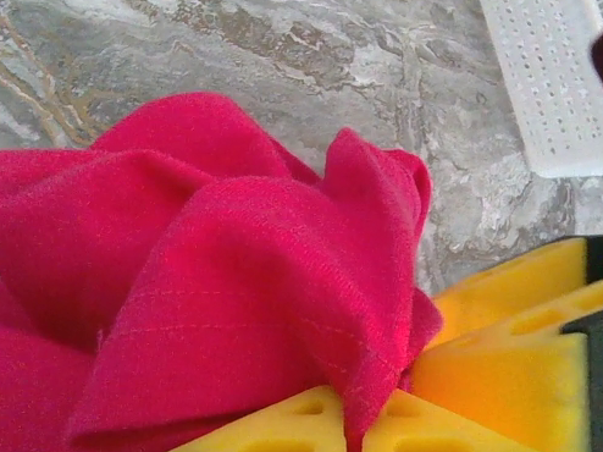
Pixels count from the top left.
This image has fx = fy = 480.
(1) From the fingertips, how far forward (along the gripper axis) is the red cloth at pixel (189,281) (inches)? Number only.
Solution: 0.3
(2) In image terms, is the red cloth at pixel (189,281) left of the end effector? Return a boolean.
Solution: true
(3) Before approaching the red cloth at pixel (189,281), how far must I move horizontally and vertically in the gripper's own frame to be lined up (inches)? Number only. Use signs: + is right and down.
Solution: (-1.2, -1.0)
